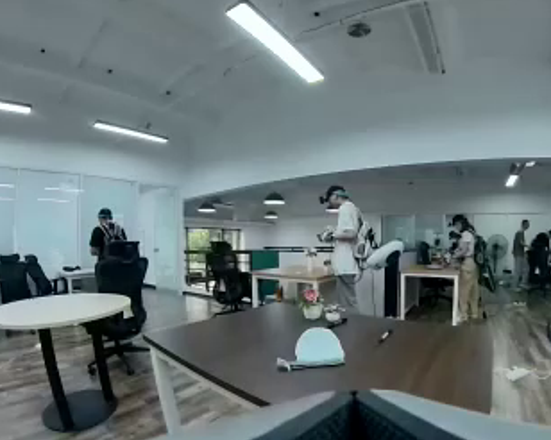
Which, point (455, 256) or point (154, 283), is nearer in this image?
point (455, 256)

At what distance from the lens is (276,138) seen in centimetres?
444.7

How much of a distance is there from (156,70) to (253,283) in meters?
3.44

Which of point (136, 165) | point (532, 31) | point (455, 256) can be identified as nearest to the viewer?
point (532, 31)

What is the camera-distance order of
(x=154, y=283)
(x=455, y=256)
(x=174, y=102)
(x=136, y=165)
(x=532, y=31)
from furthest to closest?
(x=154, y=283)
(x=136, y=165)
(x=174, y=102)
(x=455, y=256)
(x=532, y=31)

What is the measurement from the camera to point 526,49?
79.62 inches

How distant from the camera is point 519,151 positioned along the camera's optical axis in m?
2.18

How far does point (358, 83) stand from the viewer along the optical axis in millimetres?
3523

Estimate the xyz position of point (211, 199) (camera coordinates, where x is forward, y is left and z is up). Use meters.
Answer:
(5.903, 1.348, 0.442)

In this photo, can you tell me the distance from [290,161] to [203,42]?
2071 millimetres

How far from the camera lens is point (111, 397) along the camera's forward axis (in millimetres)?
1637

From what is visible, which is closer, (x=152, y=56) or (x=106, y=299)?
(x=106, y=299)

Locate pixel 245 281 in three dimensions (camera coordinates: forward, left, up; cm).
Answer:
(362.4, 41.0, -81.8)

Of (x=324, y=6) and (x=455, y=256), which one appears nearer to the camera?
(x=324, y=6)

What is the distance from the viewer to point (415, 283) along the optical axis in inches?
144.43

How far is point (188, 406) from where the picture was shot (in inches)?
63.23

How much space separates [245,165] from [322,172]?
158.3 cm

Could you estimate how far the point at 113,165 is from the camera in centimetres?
491.8

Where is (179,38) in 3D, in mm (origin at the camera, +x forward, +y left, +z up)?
(3279, 1311, 2323)

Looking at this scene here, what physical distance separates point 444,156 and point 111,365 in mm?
4125

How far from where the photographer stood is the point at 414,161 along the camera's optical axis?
299.5 centimetres

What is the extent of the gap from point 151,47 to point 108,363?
3.77 meters

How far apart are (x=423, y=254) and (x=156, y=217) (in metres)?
5.40
